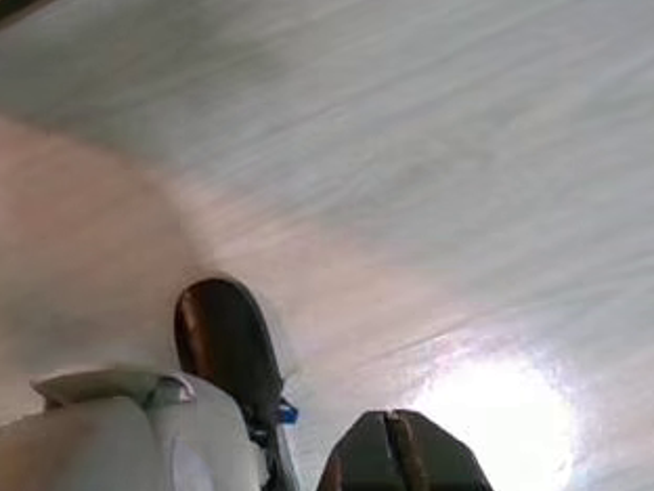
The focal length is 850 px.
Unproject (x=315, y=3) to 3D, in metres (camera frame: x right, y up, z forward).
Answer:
(-0.008, 0.168, 0.611)

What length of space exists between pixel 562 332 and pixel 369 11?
265mm

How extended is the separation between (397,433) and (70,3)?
1.941ft

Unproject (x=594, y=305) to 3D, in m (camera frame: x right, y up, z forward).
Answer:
(0.192, -0.044, 0.606)

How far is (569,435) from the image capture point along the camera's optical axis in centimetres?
60.7

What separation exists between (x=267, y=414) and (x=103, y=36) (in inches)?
11.78

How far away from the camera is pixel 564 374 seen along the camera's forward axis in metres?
0.605

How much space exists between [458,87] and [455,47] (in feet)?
0.090

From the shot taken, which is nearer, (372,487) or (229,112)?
(372,487)

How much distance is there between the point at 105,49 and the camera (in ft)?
2.098

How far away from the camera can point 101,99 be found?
638 millimetres

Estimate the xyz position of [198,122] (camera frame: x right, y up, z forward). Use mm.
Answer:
(-92, 85, 609)

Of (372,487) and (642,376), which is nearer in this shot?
(372,487)

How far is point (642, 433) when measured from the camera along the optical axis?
23.81 inches

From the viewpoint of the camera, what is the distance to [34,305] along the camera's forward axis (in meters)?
0.612

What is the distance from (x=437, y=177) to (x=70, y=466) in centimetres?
43.7

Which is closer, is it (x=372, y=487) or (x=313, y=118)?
(x=372, y=487)

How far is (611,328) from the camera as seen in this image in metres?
0.606

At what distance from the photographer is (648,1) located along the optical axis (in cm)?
60.7

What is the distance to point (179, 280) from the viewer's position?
60.7 centimetres

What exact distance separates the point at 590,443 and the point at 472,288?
143mm
